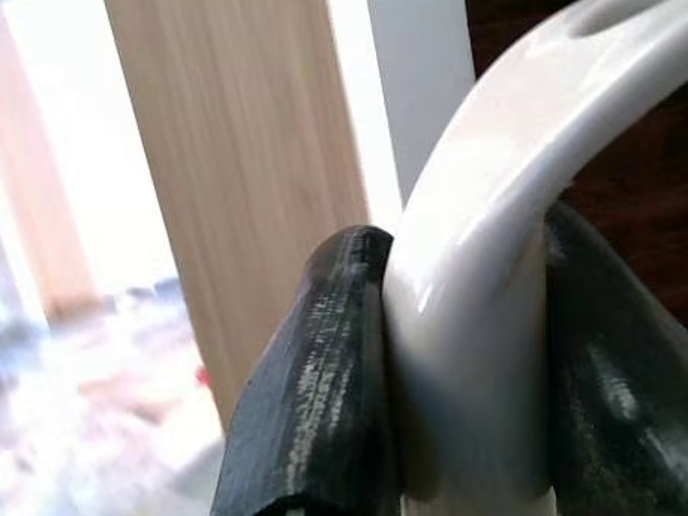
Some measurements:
nearer the camera? pixel [502, 401] or pixel [147, 122]
Tell me briefly.
It looks like pixel [502, 401] is nearer.
Which one is more distant from the lens: pixel [541, 500] or pixel [117, 21]? Tell me briefly.
It's pixel [117, 21].
Estimate depth: pixel [538, 509]. [cm] Tell me briefly.
7.1cm from the camera.
